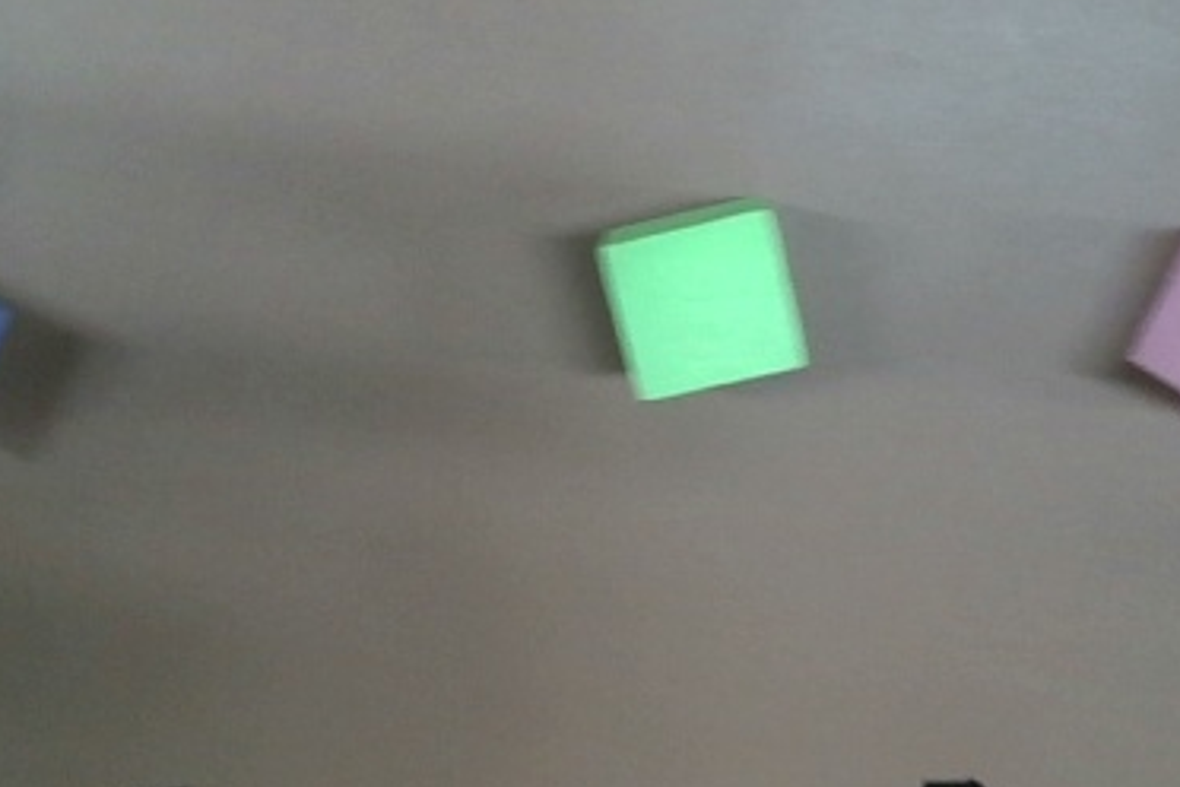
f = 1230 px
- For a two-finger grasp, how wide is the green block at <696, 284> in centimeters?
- 6.3 centimeters
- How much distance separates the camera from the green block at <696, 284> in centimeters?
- 43.5 centimeters
